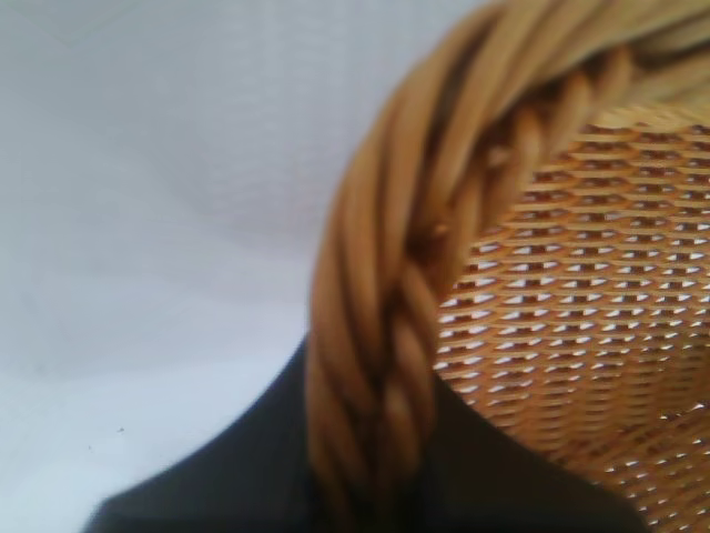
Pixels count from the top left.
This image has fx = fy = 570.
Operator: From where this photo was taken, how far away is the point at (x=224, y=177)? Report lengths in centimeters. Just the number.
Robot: 21.1
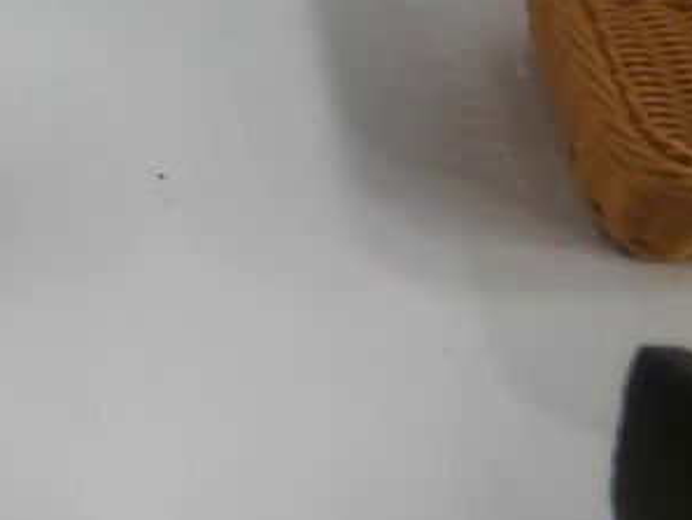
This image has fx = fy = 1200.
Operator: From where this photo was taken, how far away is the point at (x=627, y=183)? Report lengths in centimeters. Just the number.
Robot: 40.6
